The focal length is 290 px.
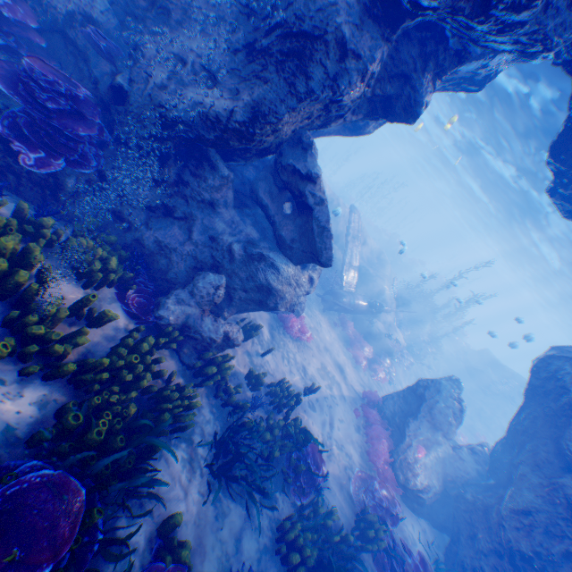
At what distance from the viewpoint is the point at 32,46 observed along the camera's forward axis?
6238 millimetres

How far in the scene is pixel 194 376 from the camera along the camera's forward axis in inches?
273

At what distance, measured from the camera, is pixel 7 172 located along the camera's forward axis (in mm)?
5621

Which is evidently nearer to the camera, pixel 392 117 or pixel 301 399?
pixel 392 117

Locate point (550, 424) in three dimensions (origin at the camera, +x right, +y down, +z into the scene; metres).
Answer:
(8.53, 4.47, 9.20)

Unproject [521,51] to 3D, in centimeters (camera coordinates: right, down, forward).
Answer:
(417, -415, 506)

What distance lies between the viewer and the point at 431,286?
1500 inches

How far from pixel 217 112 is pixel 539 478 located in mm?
12858

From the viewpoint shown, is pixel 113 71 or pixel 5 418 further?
pixel 113 71

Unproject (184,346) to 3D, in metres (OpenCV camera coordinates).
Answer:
(-2.36, 1.40, 6.64)

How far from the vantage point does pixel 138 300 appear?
6.08 m

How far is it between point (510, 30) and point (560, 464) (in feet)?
36.7

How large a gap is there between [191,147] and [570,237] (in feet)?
80.4

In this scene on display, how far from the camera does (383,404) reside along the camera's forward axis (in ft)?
41.6

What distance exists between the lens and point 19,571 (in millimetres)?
2512

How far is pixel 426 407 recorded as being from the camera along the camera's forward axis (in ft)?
37.5

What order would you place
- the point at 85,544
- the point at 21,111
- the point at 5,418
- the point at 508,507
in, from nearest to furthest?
the point at 85,544, the point at 5,418, the point at 21,111, the point at 508,507

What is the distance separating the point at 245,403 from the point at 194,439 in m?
1.56

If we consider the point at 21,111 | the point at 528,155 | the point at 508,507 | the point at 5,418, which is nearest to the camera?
the point at 5,418

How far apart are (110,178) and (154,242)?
1642mm

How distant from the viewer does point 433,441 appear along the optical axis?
36.0 feet

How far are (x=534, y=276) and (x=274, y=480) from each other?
146 feet

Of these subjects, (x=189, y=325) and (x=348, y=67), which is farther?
(x=189, y=325)
